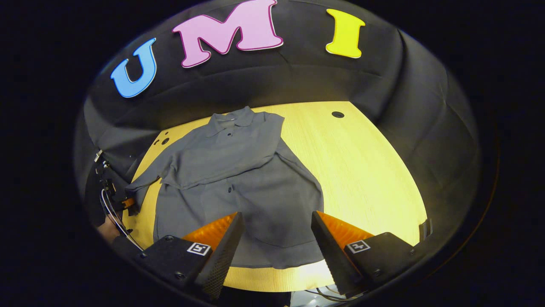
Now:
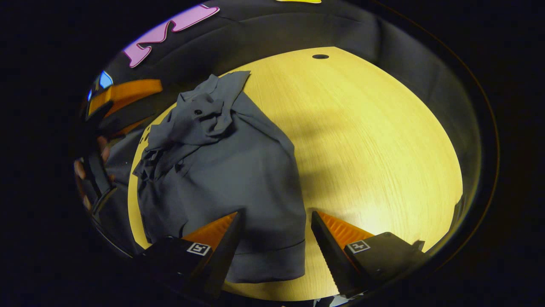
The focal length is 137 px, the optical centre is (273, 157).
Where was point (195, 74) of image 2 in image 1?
[233, 101]
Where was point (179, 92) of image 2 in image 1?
[213, 112]
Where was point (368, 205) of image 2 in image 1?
[356, 219]
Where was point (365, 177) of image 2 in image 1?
[355, 205]
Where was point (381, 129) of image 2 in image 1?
[367, 179]
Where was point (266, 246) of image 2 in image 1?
[301, 241]
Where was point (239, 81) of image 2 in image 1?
[277, 124]
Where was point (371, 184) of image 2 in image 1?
[358, 209]
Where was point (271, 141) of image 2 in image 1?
[305, 180]
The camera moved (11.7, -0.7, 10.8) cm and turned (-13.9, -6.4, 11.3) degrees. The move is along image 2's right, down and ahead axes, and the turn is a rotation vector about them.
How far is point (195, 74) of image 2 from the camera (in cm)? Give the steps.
Same point in image 1: (233, 101)
Lens distortion: too large to triangulate
Estimated depth ≈ 36.7 cm
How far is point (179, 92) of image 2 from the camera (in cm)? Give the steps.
Same point in image 1: (213, 112)
Lens distortion: too large to triangulate
Estimated depth ≈ 41.8 cm
